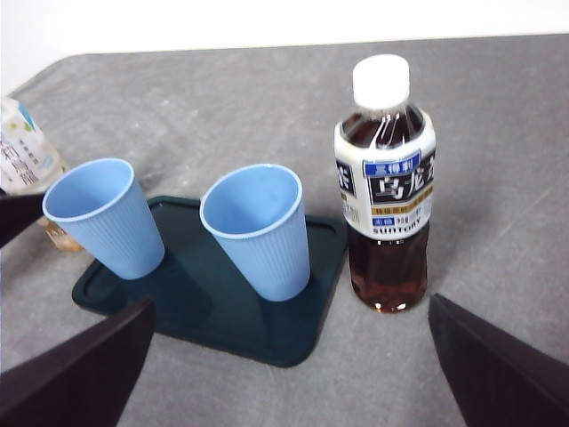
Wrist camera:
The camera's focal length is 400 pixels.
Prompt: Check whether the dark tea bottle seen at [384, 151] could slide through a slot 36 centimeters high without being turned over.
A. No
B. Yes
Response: B.

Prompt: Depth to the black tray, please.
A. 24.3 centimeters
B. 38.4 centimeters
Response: B.

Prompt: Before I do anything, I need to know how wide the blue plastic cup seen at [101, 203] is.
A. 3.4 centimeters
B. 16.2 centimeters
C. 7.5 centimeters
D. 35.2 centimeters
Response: C.

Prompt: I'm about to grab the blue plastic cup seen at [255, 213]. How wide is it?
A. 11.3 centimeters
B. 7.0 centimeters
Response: B.

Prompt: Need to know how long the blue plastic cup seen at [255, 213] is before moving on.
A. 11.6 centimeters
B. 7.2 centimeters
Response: A.

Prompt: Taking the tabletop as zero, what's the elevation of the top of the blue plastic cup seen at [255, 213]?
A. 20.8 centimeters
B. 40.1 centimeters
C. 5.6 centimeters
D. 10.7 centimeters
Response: D.

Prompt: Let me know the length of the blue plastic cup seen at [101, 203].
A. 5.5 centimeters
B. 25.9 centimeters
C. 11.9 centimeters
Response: C.

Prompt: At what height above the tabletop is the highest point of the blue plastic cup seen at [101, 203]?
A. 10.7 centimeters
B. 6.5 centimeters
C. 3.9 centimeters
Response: A.

